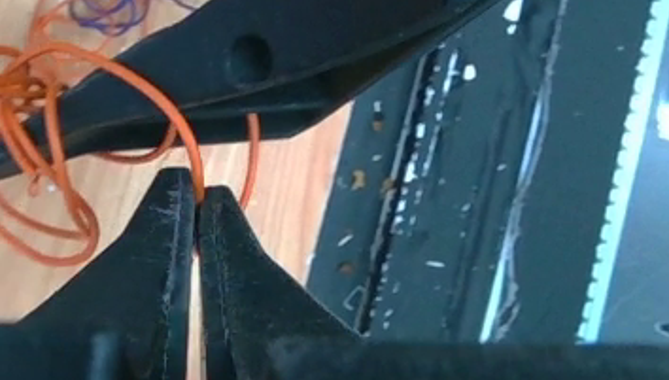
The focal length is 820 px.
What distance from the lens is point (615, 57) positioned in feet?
1.58

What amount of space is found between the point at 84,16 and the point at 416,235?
0.21 meters

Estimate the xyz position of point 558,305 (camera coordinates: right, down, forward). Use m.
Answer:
(0.118, 0.061, 0.479)

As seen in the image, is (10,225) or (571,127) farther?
(571,127)

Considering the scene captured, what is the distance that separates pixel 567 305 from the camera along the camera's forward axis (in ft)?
1.58

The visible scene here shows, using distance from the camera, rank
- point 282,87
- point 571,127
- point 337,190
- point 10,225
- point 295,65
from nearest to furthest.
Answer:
point 295,65 < point 282,87 < point 10,225 < point 337,190 < point 571,127

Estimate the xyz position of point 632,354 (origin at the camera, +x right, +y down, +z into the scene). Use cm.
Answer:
(1.2, 0.7, 3.8)

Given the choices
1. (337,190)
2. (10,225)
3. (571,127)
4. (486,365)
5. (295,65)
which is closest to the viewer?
(486,365)

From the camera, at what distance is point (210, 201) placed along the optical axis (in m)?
0.13

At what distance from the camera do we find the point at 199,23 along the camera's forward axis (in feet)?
0.42

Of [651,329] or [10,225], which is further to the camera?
[651,329]

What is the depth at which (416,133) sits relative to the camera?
1.492 ft

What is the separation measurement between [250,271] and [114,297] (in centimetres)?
1.8

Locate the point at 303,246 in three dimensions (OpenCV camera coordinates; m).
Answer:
(-0.018, 0.029, 0.436)

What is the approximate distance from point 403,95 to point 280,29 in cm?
33.8

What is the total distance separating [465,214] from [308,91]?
31.3 centimetres

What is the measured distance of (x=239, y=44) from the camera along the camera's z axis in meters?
0.13

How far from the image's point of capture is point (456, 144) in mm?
460

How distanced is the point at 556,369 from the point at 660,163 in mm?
489

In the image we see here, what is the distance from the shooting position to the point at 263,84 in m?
0.13

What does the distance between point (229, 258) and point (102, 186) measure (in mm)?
315

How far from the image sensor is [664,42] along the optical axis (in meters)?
0.49

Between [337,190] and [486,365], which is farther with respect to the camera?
[337,190]
